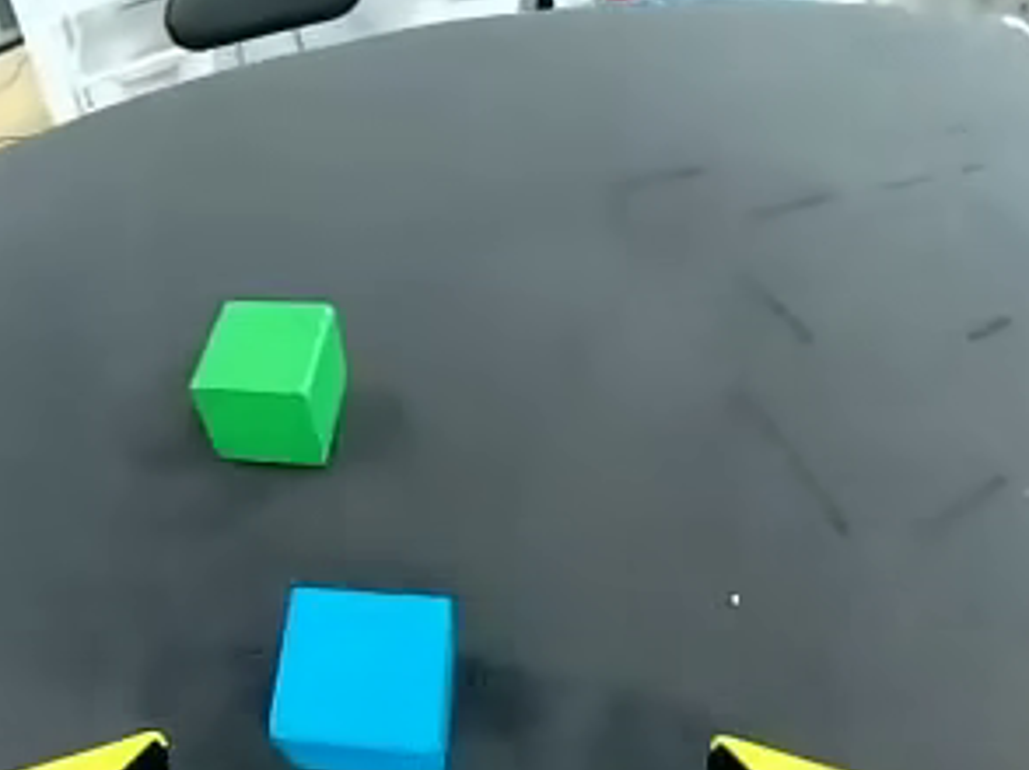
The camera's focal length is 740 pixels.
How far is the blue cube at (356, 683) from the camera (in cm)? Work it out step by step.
Real span: about 3.0 cm
Opposite edges: (279, 679), (451, 690)
Span in pixels = sqrt((451 - 279)^2 + (690 - 679)^2) = 172 px
Distance = focal length * real span / span in pixels = 740 * 3.0 / 172 = 12.9 cm
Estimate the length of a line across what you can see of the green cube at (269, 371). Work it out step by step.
Real span: about 4.0 cm
Opposite edges: (269, 302), (269, 460)
Span in pixels = 460 - 302 = 158 px
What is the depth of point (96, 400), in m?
0.204
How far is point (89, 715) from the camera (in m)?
0.150
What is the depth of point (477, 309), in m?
0.218
